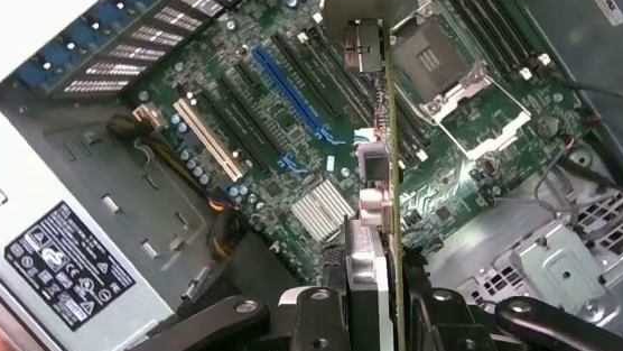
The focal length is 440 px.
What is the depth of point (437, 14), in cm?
38.6
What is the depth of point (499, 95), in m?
0.395
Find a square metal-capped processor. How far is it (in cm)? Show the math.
Pixel: (425, 53)
Opposite edges: (406, 25), (449, 88)
Size in the image = √((449 - 406)² + (88 - 25)²) = 76 px
Actual size ≈ 6.7 cm
Distance = focal length · actual size / size in the image = 440 · 6.7 / 76 = 38.8 cm
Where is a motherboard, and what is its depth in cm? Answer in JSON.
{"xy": [258, 108], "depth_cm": 39.2}
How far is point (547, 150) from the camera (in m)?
0.403
